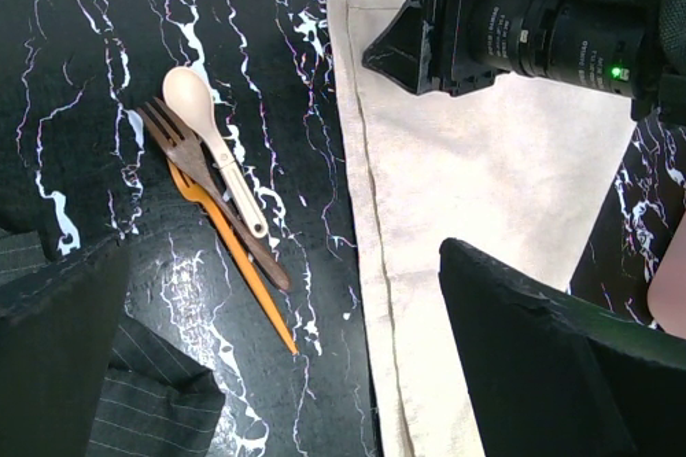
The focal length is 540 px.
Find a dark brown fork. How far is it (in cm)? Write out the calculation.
Position in the image: (177, 140)
Opposite edges: (147, 103), (290, 282)
Size in the image = √((290 − 147)² + (282 − 103)²) = 229 px
Actual size ≈ 16.2 cm
Depth = focal length × actual size / size in the image = 540 × 16.2 / 229 = 38.2 cm
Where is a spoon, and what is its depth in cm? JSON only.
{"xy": [187, 95], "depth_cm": 37.2}
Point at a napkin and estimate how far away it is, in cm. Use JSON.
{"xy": [504, 168], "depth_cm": 49.6}
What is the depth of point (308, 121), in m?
0.421
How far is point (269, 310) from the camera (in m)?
0.385
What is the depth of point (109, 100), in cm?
36.2
